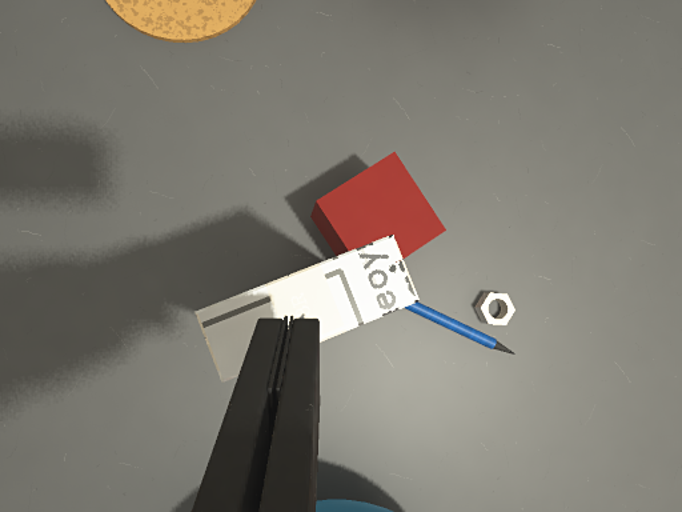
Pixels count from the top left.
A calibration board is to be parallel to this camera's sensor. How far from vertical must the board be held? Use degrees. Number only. 82
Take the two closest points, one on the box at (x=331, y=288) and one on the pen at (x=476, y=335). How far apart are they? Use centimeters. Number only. 1.6
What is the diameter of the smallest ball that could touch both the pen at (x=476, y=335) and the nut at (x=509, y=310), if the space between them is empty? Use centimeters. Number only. 0.6
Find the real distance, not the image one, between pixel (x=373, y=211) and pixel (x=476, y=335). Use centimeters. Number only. 10.8
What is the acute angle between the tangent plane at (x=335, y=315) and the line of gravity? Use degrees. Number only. 90
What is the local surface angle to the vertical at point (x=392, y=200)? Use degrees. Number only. 90
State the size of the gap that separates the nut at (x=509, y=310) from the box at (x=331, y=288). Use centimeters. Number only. 8.1
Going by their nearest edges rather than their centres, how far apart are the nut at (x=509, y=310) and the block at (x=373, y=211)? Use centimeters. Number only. 5.2
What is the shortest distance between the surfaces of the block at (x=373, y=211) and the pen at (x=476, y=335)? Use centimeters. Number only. 0.7
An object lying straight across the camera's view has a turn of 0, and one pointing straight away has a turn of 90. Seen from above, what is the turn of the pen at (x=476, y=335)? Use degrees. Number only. 25
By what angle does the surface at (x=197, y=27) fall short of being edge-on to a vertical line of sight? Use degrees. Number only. 90
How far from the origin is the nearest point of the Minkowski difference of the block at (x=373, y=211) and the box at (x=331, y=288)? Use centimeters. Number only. 0.4
